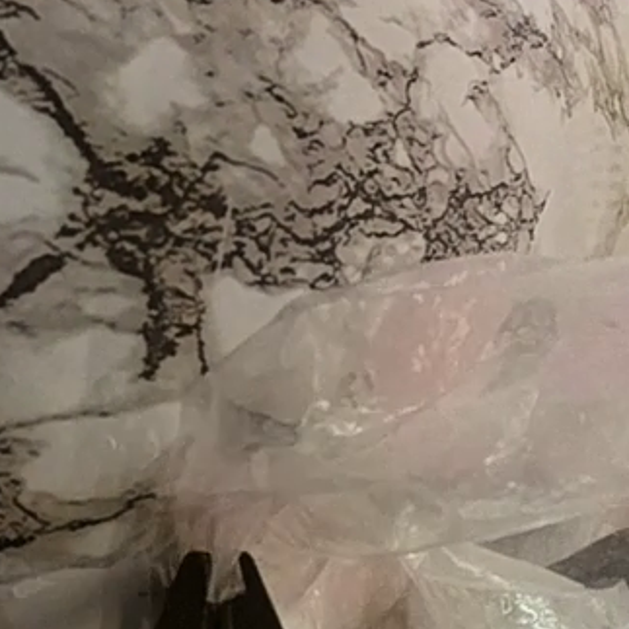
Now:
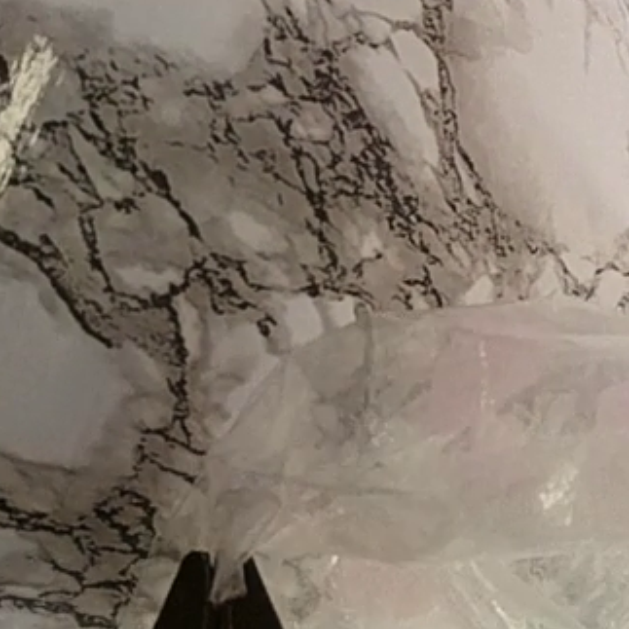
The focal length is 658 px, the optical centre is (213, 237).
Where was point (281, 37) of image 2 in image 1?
out of view
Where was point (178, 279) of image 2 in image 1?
out of view
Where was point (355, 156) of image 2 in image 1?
out of view
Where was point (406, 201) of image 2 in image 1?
out of view
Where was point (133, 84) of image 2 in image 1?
out of view
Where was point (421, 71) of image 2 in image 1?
out of view
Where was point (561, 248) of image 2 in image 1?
[340, 0]
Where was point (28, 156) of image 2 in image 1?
out of view
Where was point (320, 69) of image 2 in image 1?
out of view
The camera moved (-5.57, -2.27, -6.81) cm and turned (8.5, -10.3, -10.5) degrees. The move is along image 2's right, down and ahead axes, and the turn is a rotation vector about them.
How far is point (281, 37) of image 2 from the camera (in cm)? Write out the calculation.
In image 1: out of view, so can't triangulate
Estimated depth ~ 11.6 cm
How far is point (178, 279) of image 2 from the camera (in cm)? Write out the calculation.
In image 1: out of view, so can't triangulate
Estimated depth ~ 10.8 cm
